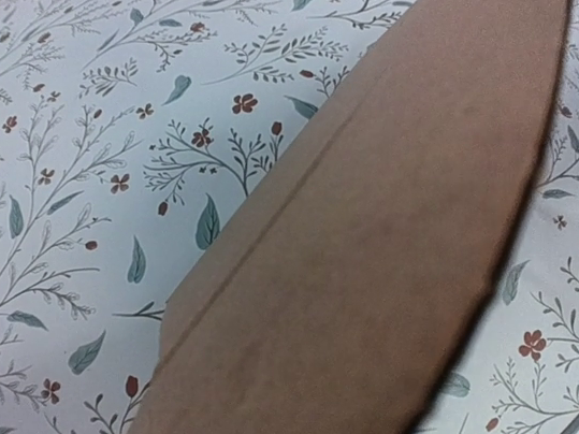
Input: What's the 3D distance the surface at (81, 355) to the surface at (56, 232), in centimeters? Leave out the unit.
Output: 7.8
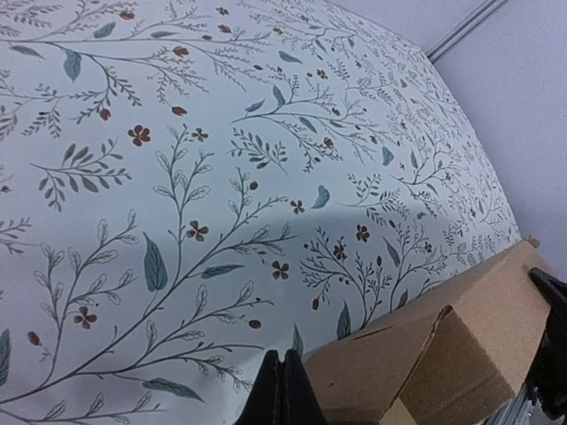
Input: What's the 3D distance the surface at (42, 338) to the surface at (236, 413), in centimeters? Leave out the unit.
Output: 11.8
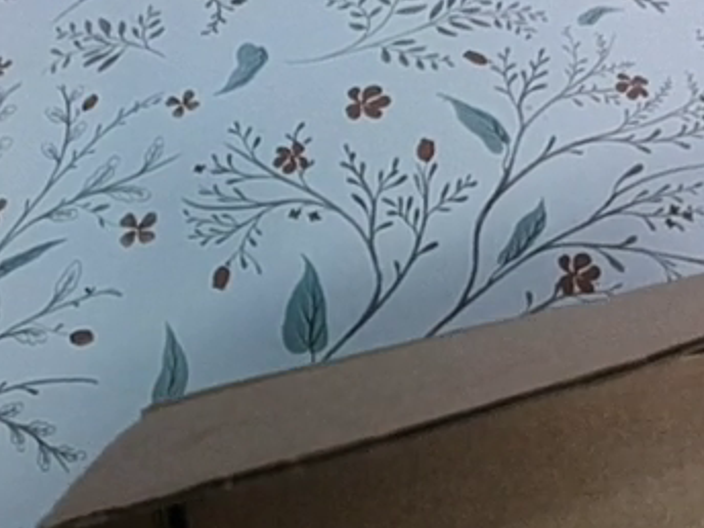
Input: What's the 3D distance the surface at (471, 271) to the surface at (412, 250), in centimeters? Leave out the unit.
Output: 2.0
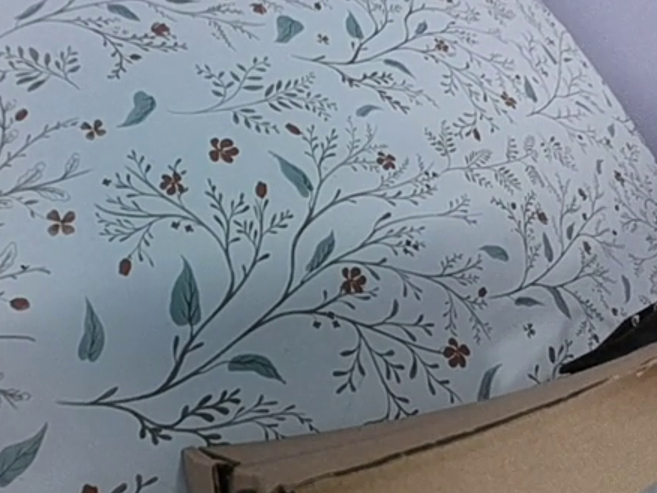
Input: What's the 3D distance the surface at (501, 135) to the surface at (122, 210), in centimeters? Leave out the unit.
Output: 29.7
